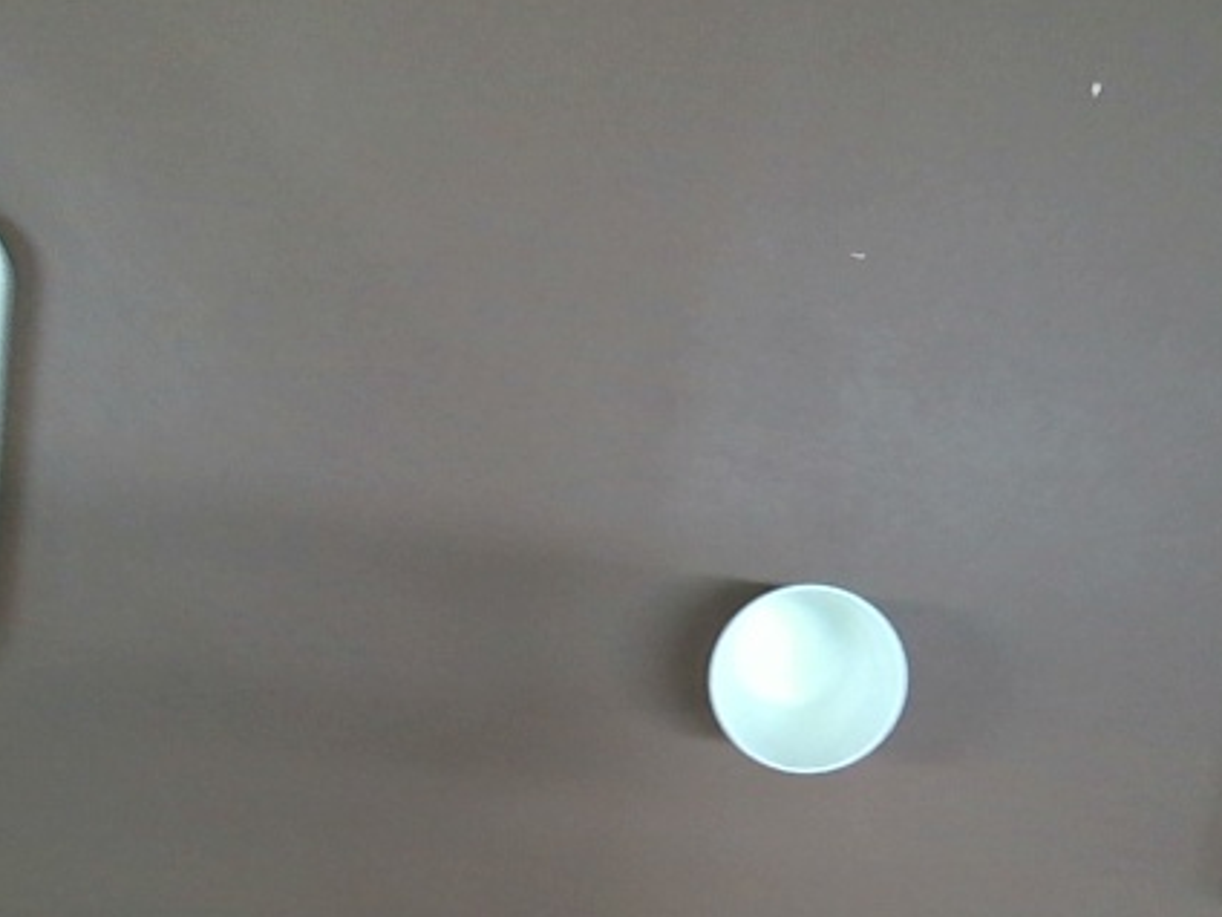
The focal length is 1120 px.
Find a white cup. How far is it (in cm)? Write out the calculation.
Position in the image: (808, 667)
Opposite edges: (808, 586), (808, 771)
Size in pixels = 771 - 586 = 185 px
Physical size ~ 7.8 cm
Distance = focal length * physical size / size in pixels = 1120 * 7.8 / 185 = 47.2 cm
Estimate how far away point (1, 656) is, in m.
0.526
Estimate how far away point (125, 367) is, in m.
0.509
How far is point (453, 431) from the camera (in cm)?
51.0
